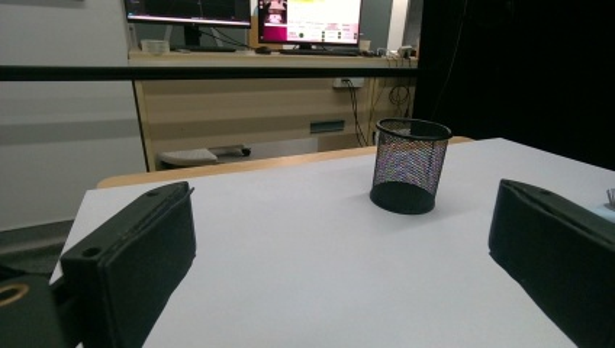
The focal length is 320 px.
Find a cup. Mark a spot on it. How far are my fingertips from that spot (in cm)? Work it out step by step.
Where the fingertips would meet: pixel (334, 194), depth ≈ 11.4 cm
Cup: pixel (412, 139), depth ≈ 34.3 cm
Ahead = object depth - fingertip depth = 34.3 - 11.4 = 22.9 cm
Right of the fingertips ≈ 10.5 cm
Down from the fingertips ≈ -4.5 cm
Distance = √(ahead² + right² + down²) = √(22.9² + 10.5² + (-4.5)²) = 25.6 cm
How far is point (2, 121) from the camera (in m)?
1.100
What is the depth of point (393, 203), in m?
0.382
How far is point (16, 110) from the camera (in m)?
1.108
